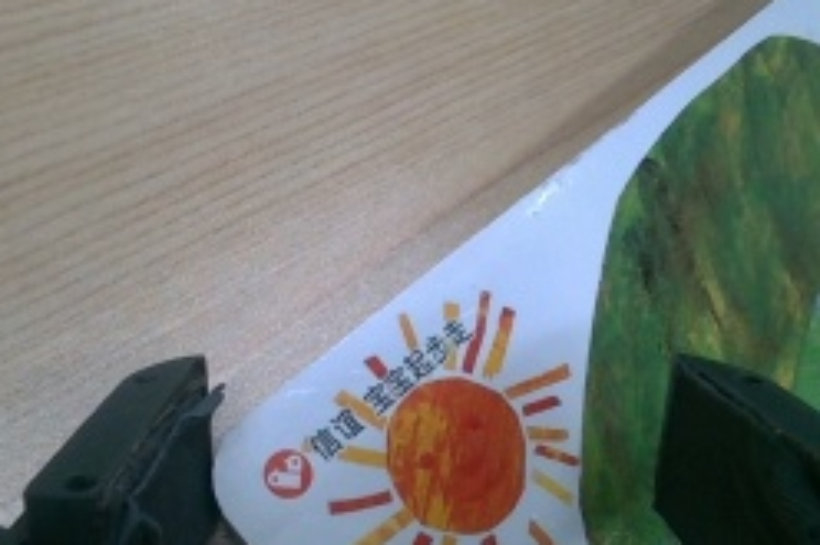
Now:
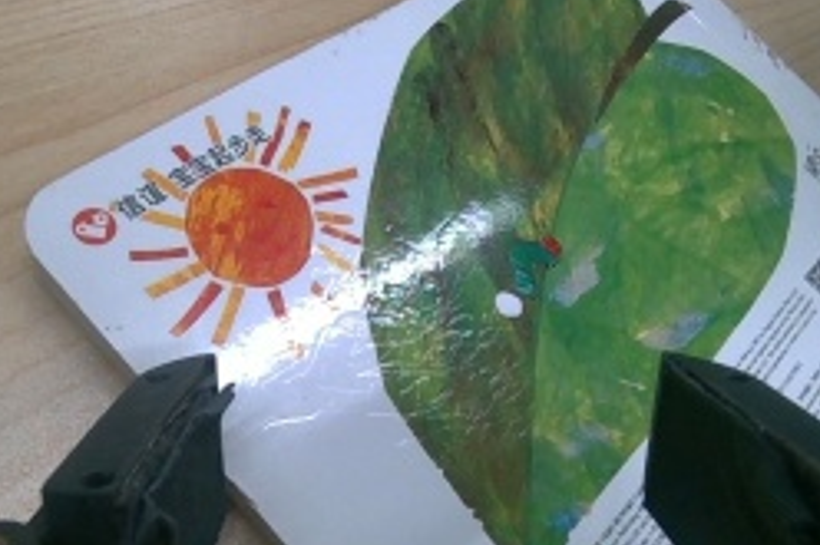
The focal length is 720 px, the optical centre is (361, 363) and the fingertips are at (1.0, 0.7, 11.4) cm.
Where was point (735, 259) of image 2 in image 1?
out of view
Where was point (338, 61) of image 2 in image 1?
[540, 222]
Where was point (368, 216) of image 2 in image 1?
[585, 426]
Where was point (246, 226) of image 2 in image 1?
[453, 455]
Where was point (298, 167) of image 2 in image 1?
[504, 370]
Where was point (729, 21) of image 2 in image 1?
out of view
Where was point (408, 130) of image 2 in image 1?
[621, 307]
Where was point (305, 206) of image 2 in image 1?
[515, 422]
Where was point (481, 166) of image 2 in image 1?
[704, 346]
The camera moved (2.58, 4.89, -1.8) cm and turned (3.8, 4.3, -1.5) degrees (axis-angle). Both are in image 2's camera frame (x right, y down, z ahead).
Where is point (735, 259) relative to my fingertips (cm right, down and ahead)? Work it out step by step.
In image 1: out of view, so can't triangulate
Depth: about 15.8 cm
Right of the camera = (x - centre x) * depth / focal length = (735 - 361) * 15.8 / 720 = 8.2 cm
Down from the camera = (y - centre y) * depth / focal length = (259 - 363) * 15.8 / 720 = -2.3 cm
From the fingertips = (right, down, depth) - fingertips = (8.2, -2.3, 15.8) - (1.0, 0.7, 11.4) = (7.2, -3.0, 4.4) cm
Between the fingers? no
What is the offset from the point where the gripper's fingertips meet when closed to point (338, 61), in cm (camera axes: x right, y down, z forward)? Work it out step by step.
In image 1: (540, 222)
Lens distortion: small
Corrected for the turn = (540, 222) rotated by (-3.8, -4.3, 1.5) degrees = (485, 277)
Shift in y = 277 - 61 = 216 px
Pixels from centre = 277 - 363 = -86 px
Depth = (focal length * move down - pixels from centre * move ahead) / shift = (720 * 4.89 - (-86) * (-1.8)) / 216 = (3520.8 - 154.8) / 216 = 3366 / 216 = 15.6 cm
Right of the camera = (x - centre x) * depth / focal length = (338 - 361) * 15.6 / 720 = -0.5 cm
Down from the camera = (y - centre y) * depth / focal length = (61 - 363) * 15.6 / 720 = -6.5 cm
From the fingertips = (right, down, depth) - fingertips = (-0.5, -6.5, 15.6) - (1.0, 0.7, 11.4) = (-1.5, -7.2, 4.2) cm
Between the fingers? no
